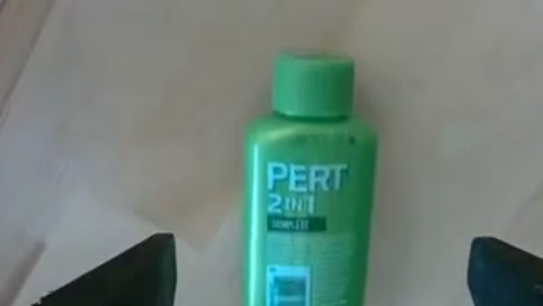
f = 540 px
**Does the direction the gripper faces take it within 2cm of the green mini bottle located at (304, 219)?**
yes

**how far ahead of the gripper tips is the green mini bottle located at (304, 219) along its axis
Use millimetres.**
39

